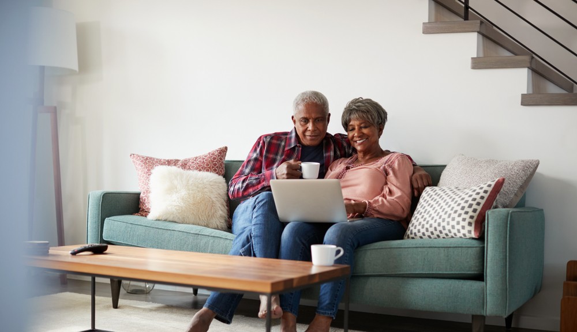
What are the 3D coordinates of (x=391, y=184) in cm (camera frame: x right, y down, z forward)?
(47, 8, 265)

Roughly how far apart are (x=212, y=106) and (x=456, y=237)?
1964 mm

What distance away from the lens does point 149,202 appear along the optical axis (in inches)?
130

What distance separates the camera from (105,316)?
2.92 metres

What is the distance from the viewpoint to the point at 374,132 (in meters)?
2.81

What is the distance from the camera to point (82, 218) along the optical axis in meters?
4.20

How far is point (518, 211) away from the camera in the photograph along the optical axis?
2240 millimetres

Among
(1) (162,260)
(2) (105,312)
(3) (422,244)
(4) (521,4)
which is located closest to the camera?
(1) (162,260)

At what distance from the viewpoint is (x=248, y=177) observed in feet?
9.55

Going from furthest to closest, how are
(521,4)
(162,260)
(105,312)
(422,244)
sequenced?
(521,4) > (105,312) > (422,244) > (162,260)

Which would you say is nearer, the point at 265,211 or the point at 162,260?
the point at 162,260

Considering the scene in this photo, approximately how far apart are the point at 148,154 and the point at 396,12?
188 cm

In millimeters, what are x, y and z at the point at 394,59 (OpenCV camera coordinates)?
(592, -595, 3232)

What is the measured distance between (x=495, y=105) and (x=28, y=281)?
292 cm

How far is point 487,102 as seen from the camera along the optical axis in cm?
297

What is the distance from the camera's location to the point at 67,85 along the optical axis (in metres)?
4.25

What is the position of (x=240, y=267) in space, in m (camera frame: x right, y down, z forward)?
(-0.14, 0.31, 1.74)

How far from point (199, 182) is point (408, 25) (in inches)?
56.9

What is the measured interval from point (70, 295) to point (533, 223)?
2612mm

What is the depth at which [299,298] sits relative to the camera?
224 centimetres

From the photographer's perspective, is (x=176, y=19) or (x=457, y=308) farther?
(x=176, y=19)

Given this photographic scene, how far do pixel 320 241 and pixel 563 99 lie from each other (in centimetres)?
139
